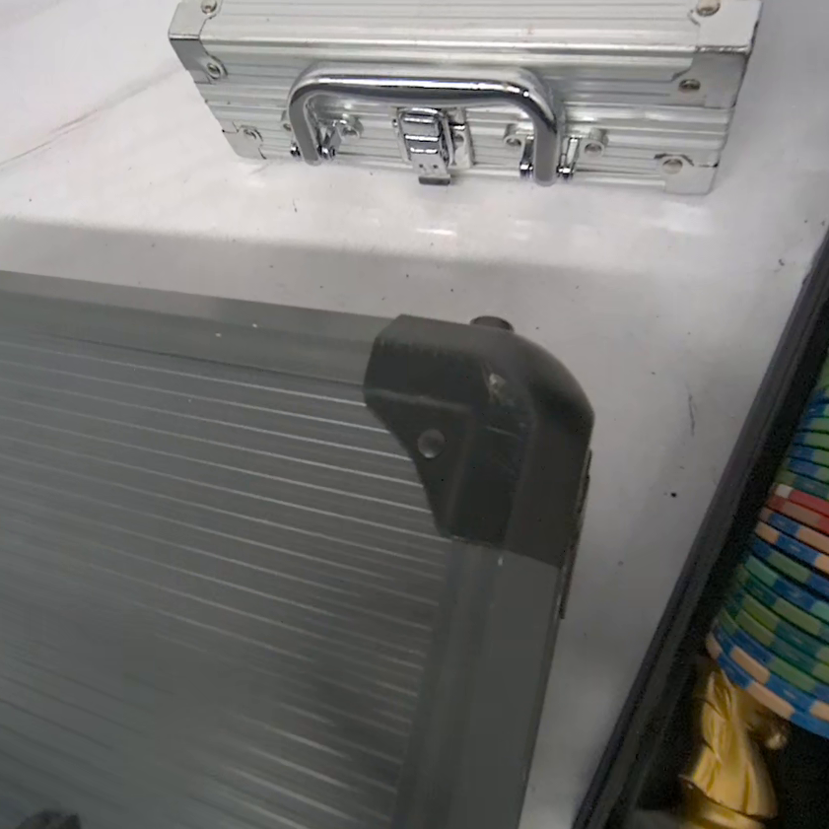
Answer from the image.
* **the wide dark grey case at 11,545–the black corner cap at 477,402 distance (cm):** 12.6
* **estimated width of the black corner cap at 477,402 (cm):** 5.0
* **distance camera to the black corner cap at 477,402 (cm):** 14.3
